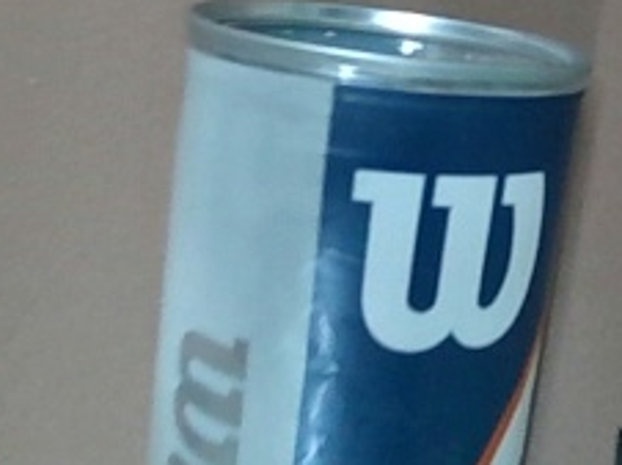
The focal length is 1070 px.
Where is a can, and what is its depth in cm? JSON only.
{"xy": [361, 378], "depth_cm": 17.4}
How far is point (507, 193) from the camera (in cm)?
17.5
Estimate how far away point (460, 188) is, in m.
0.171
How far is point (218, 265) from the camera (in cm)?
17.9
